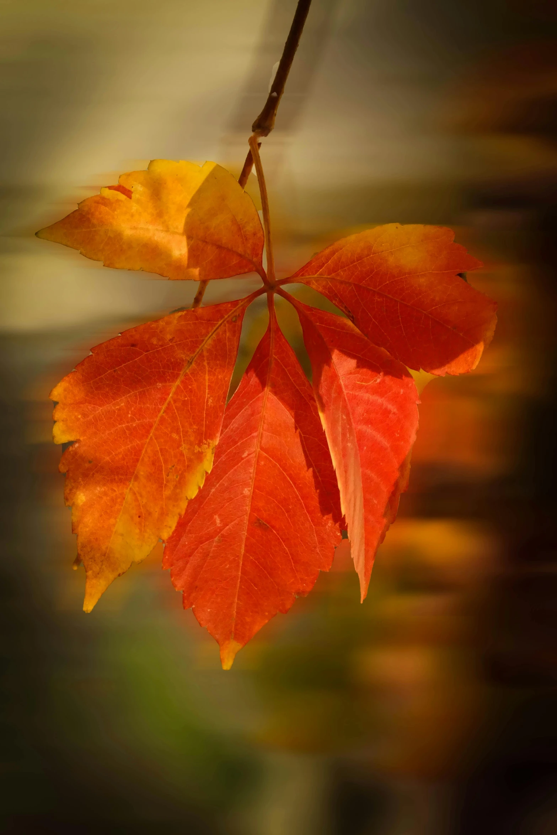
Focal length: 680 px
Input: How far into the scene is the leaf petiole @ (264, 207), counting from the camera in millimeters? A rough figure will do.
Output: 148 mm
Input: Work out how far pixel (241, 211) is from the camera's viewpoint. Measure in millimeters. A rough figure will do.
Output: 135 mm
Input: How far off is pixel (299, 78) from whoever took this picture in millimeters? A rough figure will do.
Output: 188 mm
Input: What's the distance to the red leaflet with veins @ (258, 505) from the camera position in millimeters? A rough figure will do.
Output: 153 mm
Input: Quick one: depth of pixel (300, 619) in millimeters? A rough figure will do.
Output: 202 mm
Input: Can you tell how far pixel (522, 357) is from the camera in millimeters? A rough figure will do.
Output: 199 mm
